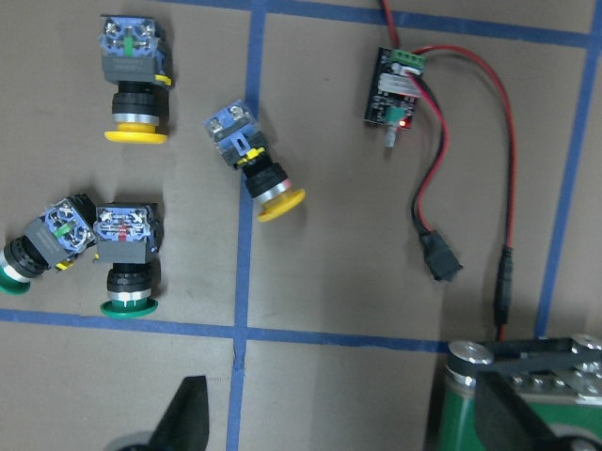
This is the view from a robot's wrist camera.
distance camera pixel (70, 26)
around 11.7 in
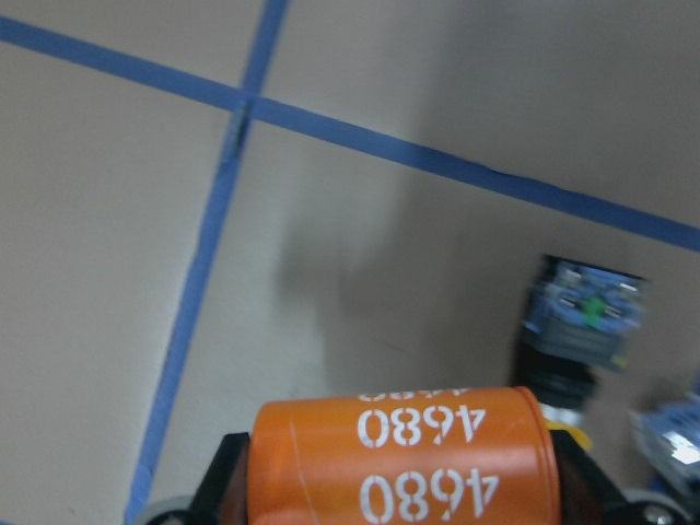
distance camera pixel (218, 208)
around 9.0 in
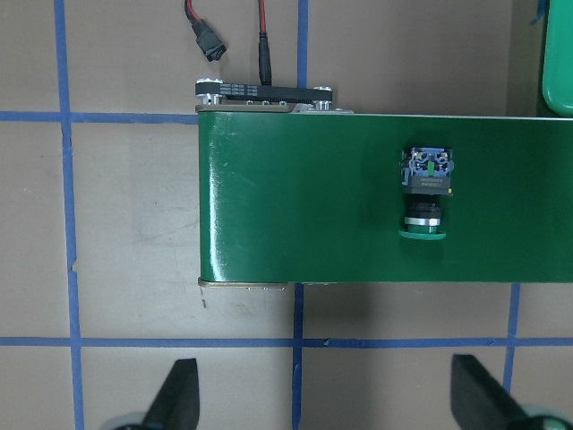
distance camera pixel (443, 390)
around 18.6 in
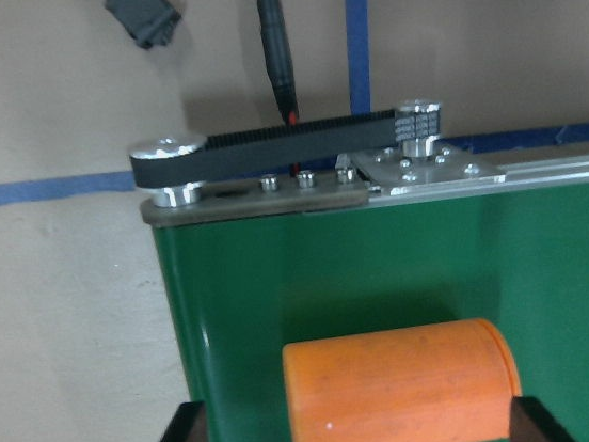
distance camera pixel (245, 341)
around 7.7 in
